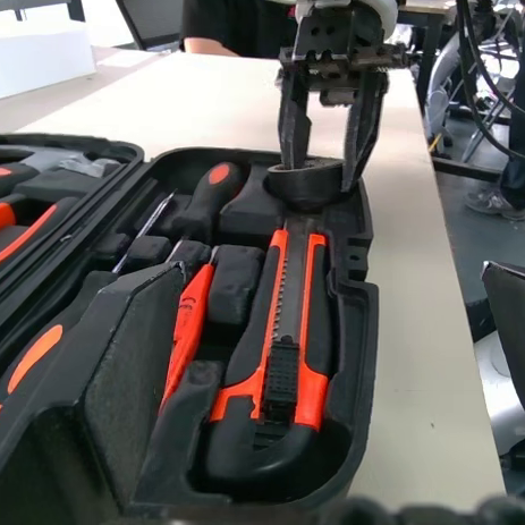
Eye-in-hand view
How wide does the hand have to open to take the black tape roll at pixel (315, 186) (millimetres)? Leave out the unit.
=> 26
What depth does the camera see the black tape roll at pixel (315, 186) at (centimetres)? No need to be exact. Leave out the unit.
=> 26
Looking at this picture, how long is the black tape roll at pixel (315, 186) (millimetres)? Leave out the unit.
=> 48
